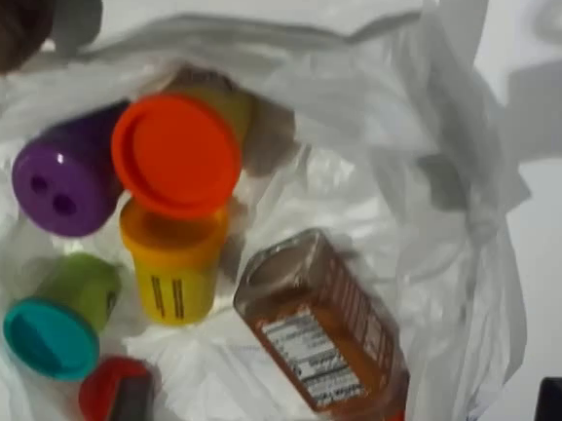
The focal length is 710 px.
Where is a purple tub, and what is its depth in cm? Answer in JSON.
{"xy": [64, 186], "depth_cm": 29.6}
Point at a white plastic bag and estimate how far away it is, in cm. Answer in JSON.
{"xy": [442, 124], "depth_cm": 26.3}
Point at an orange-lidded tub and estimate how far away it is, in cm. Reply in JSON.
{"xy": [176, 156], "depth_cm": 27.8}
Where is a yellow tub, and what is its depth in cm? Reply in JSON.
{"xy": [176, 284], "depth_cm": 33.4}
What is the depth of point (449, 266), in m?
0.29
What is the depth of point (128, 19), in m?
0.30
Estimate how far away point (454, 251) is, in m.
0.28
